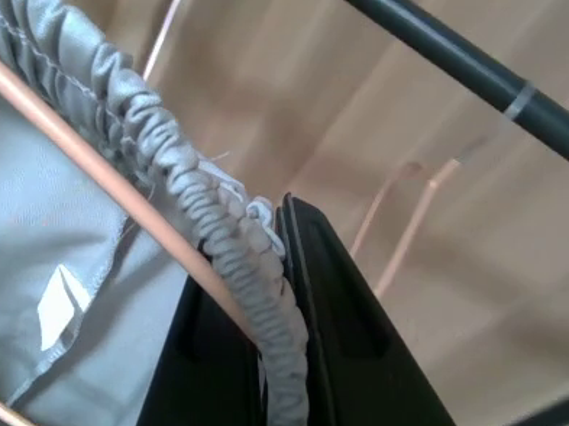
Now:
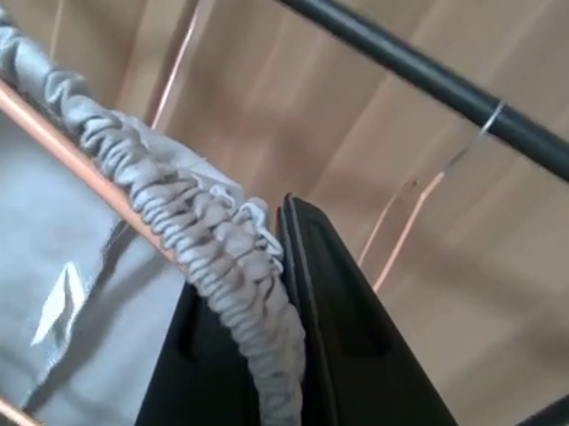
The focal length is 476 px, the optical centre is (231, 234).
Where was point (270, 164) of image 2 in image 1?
[261, 138]
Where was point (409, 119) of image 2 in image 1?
[411, 98]
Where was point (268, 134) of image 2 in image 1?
[261, 106]
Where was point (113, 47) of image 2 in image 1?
[95, 2]
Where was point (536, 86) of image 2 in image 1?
[548, 69]
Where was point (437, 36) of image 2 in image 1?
[449, 10]
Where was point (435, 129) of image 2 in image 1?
[437, 110]
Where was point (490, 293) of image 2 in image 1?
[479, 278]
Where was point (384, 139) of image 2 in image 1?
[384, 118]
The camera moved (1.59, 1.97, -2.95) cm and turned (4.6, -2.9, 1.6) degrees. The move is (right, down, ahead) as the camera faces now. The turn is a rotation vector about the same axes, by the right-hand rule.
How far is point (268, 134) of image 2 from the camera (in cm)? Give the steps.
Same point in image 1: (261, 106)
Lens distortion: small
With the camera's turn undone = (261, 106) rotated by (-4.6, 2.9, -1.6) degrees = (282, 145)
Shift in x = 282 - 268 = 14 px
Pixels from centre = 282 - 231 = 51 px
Depth = (focal length * move right - pixels from centre * move ahead) / shift = (476 * 1.59 - 51 * (-2.95)) / 14 = (756.84 - (-150.45)) / 14 = 907.29 / 14 = 64.8 cm
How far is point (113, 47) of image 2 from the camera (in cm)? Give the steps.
Same point in image 1: (95, 2)
Lens distortion: small
With the camera's turn undone = (95, 2) rotated by (-4.6, 2.9, -1.6) degrees = (119, 54)
Shift in y = 54 - 47 = 7 px, too small to triangulate
Estimated depth ≈ 67.6 cm
